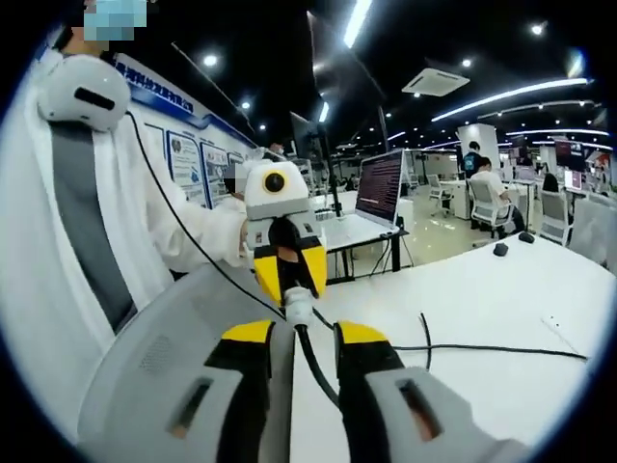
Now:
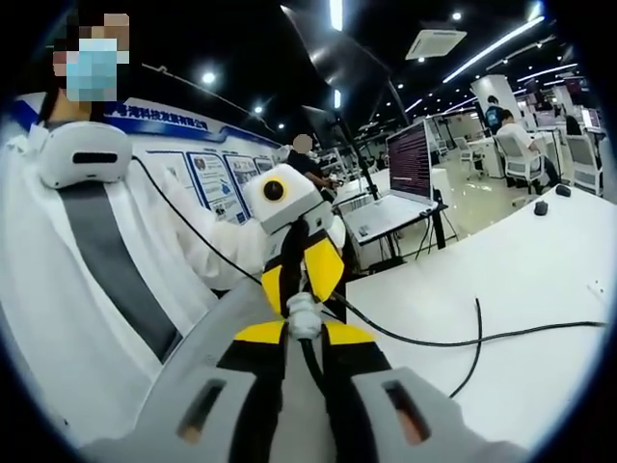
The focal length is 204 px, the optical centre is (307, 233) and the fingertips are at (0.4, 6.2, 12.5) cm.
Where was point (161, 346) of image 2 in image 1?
[116, 316]
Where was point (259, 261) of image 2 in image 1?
[225, 249]
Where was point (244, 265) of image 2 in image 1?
[208, 250]
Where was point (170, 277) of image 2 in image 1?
[134, 245]
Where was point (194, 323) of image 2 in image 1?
[150, 299]
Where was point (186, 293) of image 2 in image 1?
[147, 266]
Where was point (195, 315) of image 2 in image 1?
[151, 291]
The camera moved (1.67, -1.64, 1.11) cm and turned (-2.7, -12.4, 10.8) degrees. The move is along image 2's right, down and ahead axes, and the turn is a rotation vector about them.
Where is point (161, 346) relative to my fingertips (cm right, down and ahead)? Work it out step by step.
Match in image 1: (116, 316)
Lens distortion: too large to triangulate
Depth by eye ≈ 16.6 cm
Right of the camera ≈ -17.4 cm
Down from the camera ≈ 13.5 cm
Offset = (right, down, depth) - fingertips = (-17.4, 13.5, 16.6) - (0.4, 6.2, 12.5) = (-17.8, 7.3, 4.1) cm
Between the fingers? no
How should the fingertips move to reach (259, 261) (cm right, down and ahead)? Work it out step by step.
Match in image 1: (225, 249)
Lens distortion: too large to triangulate
Depth by eye ≈ 34.2 cm
Right of the camera ≈ -8.2 cm
Down from the camera ≈ 5.0 cm
Offset = (right, down, depth) - fingertips = (-8.2, 5.0, 34.2) - (0.4, 6.2, 12.5) = (-8.6, -1.2, 21.7) cm
Between the fingers? no
